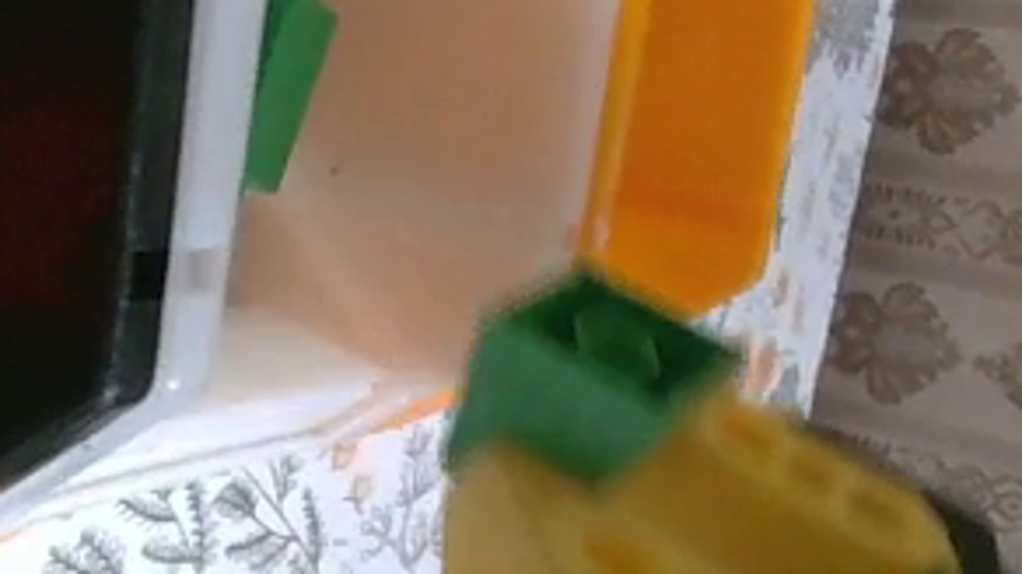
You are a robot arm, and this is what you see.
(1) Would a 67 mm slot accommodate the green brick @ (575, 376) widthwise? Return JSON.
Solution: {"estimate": true}
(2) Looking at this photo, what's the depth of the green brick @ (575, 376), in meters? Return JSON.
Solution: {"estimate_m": 0.20}
